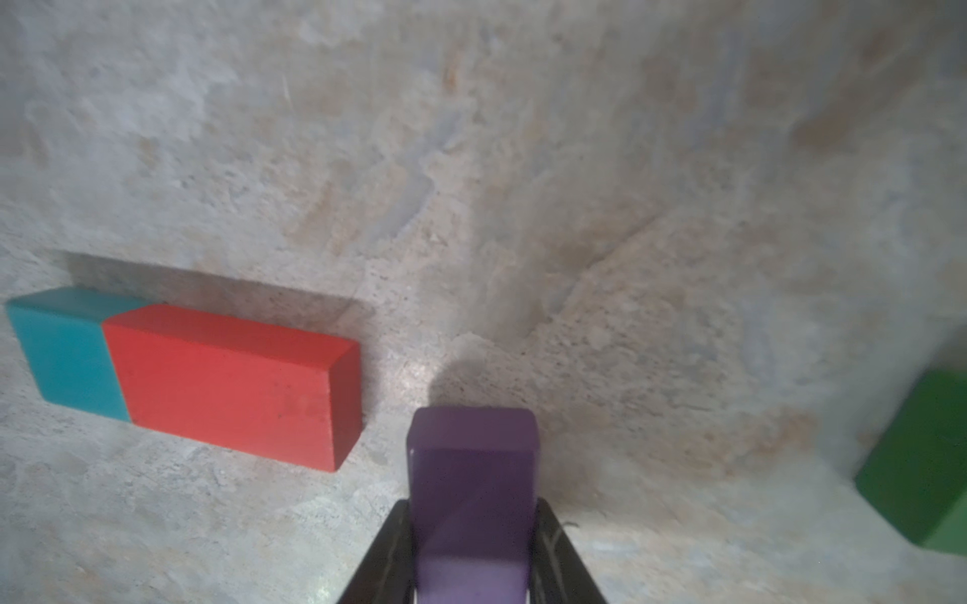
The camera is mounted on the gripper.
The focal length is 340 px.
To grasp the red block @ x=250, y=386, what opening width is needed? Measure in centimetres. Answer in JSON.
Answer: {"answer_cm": 3.2}
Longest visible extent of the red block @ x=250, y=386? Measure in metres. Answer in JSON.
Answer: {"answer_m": 0.064}
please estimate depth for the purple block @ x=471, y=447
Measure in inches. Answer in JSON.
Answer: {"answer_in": 3.0}
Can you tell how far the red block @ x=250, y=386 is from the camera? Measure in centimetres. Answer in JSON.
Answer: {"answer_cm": 8.1}
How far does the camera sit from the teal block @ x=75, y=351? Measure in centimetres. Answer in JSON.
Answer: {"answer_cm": 8.8}
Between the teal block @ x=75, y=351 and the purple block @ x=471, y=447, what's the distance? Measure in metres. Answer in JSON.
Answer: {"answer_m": 0.106}
